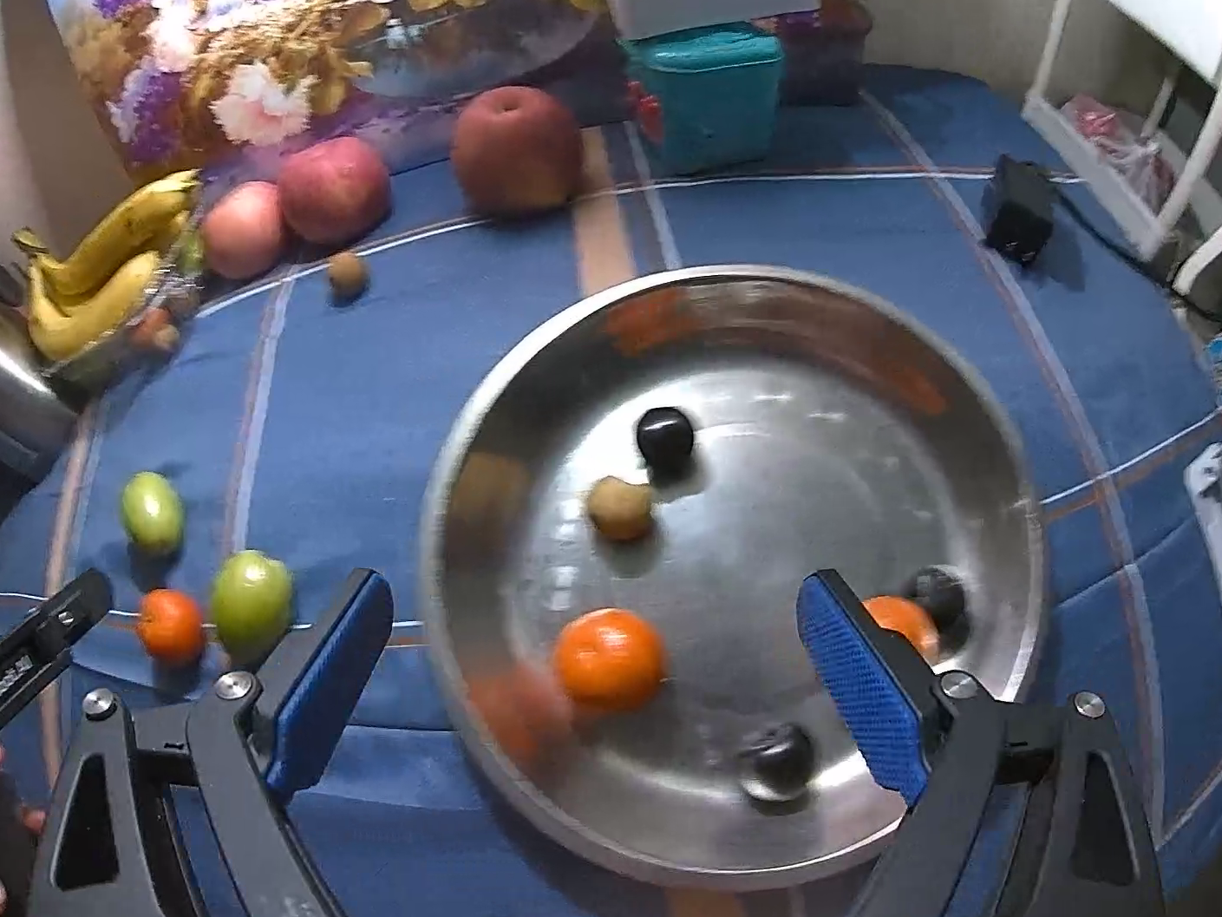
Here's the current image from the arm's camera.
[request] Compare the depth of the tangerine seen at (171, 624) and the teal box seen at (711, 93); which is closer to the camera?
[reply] tangerine
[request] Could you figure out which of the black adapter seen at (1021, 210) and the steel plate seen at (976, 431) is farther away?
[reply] black adapter
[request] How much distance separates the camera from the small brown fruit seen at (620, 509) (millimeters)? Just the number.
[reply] 186
